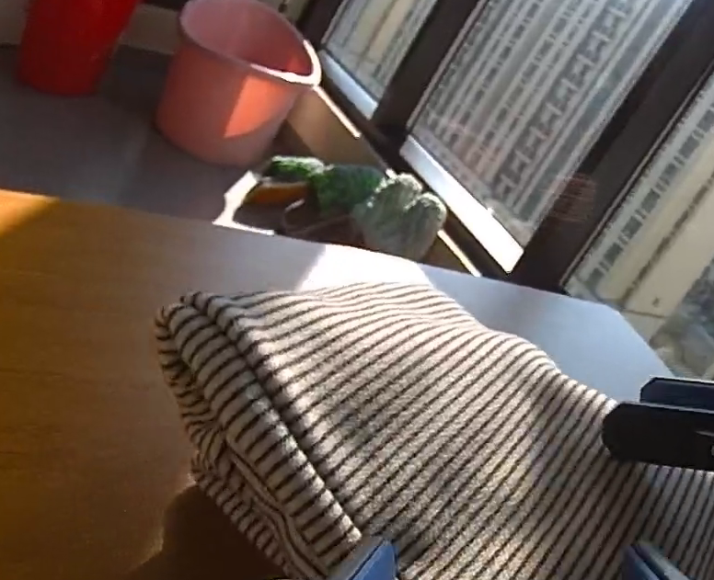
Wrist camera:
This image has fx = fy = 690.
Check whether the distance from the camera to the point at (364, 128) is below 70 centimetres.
no
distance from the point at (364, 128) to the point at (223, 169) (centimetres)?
38.3 centimetres
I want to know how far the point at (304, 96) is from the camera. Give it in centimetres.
203.9 centimetres
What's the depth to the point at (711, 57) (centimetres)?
106.0 centimetres
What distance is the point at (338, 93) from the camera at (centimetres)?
197.8 centimetres
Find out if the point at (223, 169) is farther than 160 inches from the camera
no
